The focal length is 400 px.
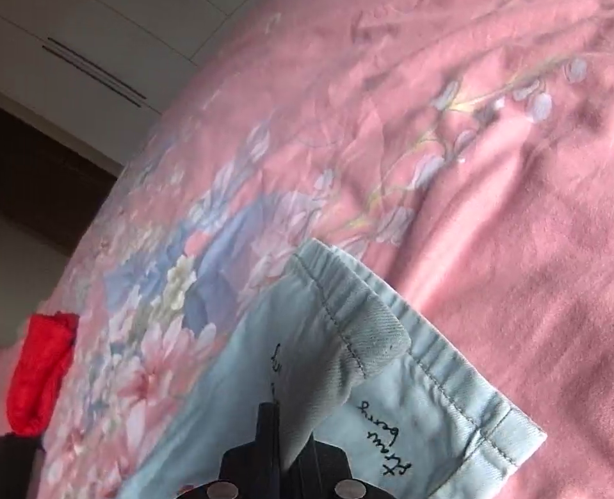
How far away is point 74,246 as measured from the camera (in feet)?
10.405

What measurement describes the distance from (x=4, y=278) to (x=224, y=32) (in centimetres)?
230.4

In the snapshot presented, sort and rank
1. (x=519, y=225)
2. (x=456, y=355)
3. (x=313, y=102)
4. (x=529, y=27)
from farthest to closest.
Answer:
(x=313, y=102)
(x=529, y=27)
(x=519, y=225)
(x=456, y=355)

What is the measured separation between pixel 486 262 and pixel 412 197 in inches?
2.60

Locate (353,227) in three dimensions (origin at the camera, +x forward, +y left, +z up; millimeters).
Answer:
(229, -27, 13)

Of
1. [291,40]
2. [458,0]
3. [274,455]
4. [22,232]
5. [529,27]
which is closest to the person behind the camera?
[274,455]

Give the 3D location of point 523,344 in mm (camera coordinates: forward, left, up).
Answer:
(121, -77, -30)

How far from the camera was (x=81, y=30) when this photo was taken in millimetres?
1789

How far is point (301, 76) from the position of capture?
16.12 inches

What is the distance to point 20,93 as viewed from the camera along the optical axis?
5.779ft

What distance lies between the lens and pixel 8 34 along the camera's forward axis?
5.196 ft

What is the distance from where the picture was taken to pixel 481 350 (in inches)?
5.20

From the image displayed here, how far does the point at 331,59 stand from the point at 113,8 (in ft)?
7.304

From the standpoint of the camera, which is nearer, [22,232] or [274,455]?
[274,455]

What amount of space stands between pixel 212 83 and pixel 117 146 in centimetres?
171.1

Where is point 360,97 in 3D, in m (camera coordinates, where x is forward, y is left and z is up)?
(0.297, -0.043, 0.122)

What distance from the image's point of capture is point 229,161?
43.6 cm

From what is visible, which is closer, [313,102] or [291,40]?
[313,102]

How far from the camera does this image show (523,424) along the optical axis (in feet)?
0.323

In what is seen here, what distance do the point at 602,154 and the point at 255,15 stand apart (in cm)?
104.9

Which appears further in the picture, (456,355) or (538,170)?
(538,170)

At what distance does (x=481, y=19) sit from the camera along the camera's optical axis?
0.772 feet

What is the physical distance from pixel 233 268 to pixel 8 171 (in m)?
3.483
